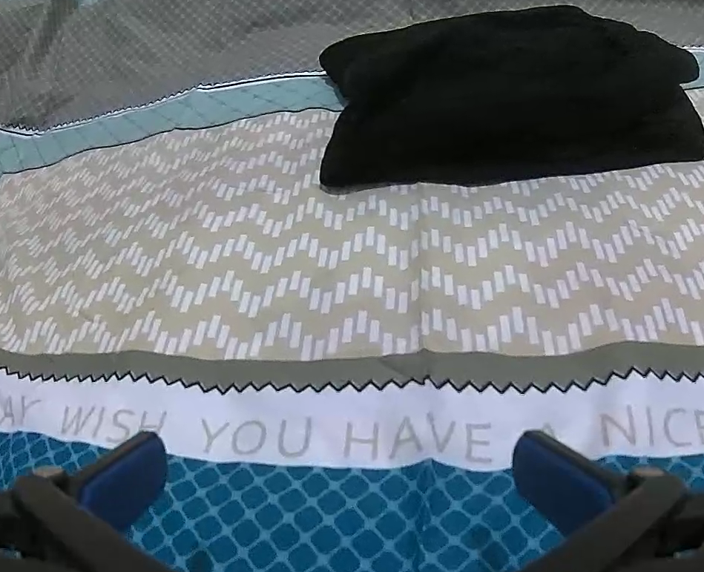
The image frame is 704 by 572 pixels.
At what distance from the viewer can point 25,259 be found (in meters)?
0.390

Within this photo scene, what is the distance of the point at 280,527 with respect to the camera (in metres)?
0.205

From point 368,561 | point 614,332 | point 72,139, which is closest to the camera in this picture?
point 368,561

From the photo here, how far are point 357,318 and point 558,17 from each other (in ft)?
1.052

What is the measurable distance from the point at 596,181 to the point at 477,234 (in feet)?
0.339

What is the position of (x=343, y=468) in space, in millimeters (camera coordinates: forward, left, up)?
(225, 4, -77)

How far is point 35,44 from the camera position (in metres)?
0.617

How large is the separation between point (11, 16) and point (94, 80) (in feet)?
0.675

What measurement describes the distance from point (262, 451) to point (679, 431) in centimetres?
18.6

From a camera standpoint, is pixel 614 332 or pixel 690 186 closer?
pixel 614 332

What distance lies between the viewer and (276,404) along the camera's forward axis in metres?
0.254

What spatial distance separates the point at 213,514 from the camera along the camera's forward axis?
0.697 ft

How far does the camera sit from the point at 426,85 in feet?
1.224

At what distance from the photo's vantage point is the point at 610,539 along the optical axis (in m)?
0.071

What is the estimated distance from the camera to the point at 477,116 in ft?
1.144

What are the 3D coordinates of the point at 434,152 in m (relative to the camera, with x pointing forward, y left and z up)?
(0.359, -0.055, 0.089)

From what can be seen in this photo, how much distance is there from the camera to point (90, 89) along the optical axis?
2.042 feet

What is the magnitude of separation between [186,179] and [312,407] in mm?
247

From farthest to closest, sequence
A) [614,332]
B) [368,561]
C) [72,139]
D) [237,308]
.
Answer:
1. [72,139]
2. [237,308]
3. [614,332]
4. [368,561]

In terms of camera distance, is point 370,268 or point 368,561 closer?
point 368,561

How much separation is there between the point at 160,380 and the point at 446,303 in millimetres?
155

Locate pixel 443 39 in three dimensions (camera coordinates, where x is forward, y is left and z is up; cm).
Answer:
(40.0, -7.2, 19.4)

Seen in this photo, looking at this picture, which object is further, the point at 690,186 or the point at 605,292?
the point at 690,186
